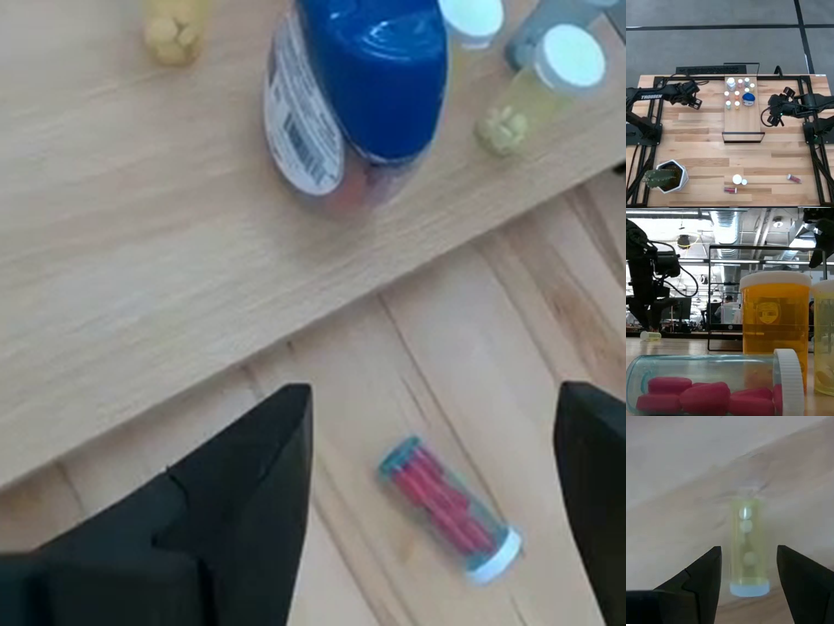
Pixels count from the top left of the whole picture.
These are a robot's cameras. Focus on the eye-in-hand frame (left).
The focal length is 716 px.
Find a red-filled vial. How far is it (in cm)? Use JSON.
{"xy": [443, 504], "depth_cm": 29.5}
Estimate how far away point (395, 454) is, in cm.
30.2
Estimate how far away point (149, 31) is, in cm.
26.8
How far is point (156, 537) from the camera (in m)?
0.061
